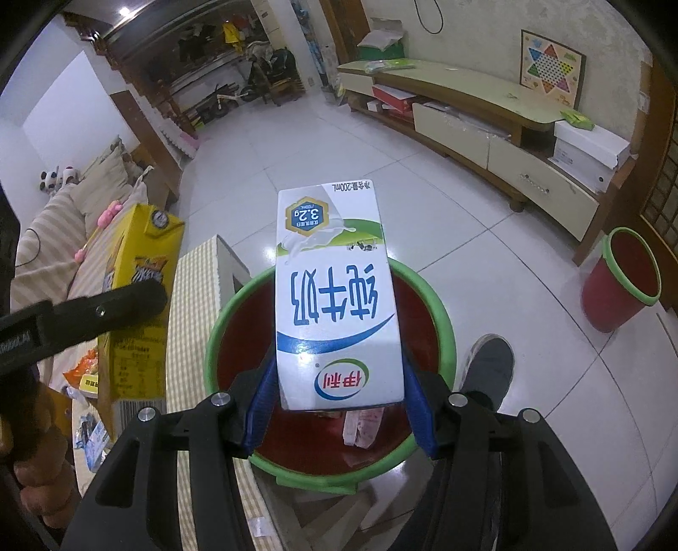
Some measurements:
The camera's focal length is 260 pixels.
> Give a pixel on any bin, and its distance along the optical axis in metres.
(x=441, y=321), 0.205m
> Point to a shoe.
(x=491, y=364)
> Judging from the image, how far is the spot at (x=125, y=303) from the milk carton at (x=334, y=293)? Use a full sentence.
The spot at (x=125, y=303) and the milk carton at (x=334, y=293) sit about 0.101m from each other.
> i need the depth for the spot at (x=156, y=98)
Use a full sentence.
In camera coordinates, the spot at (x=156, y=98) has a depth of 1.913m.
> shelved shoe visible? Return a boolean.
false
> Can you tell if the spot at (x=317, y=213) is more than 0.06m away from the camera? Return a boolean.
true
